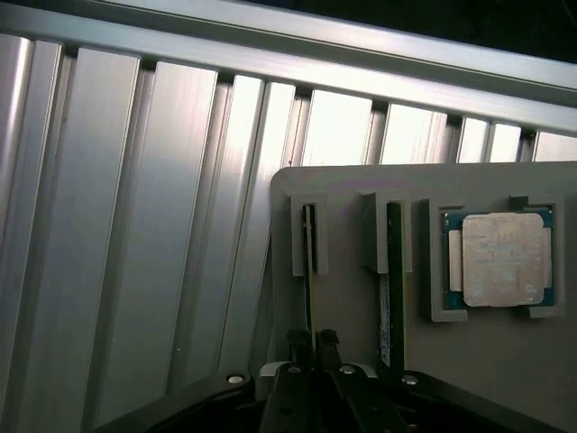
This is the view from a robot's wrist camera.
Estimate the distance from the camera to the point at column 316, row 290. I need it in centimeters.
17.4 cm.

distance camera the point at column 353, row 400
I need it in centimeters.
8.6 cm.

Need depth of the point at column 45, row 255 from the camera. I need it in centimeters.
17.6 cm.

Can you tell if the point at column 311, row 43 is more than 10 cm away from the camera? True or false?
True.

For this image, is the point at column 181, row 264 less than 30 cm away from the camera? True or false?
True.

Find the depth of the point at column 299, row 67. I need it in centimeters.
18.1 cm.

